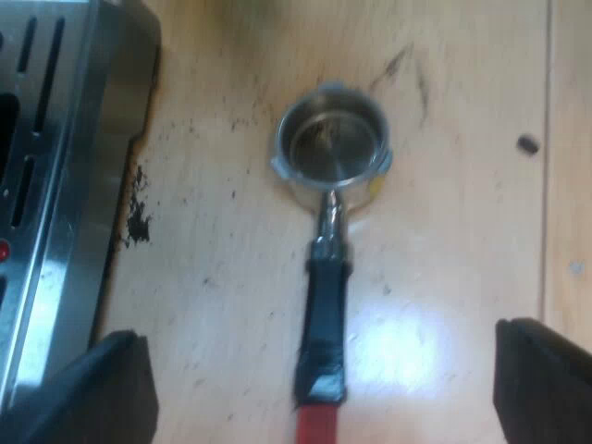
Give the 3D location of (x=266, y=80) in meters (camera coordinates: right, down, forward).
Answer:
(-0.023, -0.096, 0.349)

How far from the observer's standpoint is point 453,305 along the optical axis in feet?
1.01

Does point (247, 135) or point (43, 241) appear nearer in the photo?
point (43, 241)

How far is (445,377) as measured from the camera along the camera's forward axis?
0.976 ft

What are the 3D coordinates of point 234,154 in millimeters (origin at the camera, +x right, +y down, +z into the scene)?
(-42, -49, 338)

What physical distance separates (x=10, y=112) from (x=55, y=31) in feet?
0.16

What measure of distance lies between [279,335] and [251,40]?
0.610 ft

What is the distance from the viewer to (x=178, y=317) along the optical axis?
0.32 m

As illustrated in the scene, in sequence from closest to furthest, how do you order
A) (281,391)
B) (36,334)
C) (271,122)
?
(36,334), (281,391), (271,122)

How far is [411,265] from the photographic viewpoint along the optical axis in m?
0.31

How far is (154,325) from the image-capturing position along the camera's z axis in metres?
0.32

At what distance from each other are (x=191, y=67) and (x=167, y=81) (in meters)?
0.02

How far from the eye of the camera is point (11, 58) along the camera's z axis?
0.30 metres

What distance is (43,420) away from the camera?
0.269 ft

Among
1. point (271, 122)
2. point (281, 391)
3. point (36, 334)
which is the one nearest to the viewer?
point (36, 334)

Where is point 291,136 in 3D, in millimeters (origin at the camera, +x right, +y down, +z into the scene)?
(-6, -55, 308)

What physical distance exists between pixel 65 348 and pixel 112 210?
0.08 metres

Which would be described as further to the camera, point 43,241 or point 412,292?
point 412,292

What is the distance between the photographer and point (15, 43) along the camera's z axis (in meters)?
0.30

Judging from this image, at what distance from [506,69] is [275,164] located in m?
0.15

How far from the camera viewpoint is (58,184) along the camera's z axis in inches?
10.89

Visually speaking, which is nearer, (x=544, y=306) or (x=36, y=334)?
(x=36, y=334)

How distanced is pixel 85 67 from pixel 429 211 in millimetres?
200
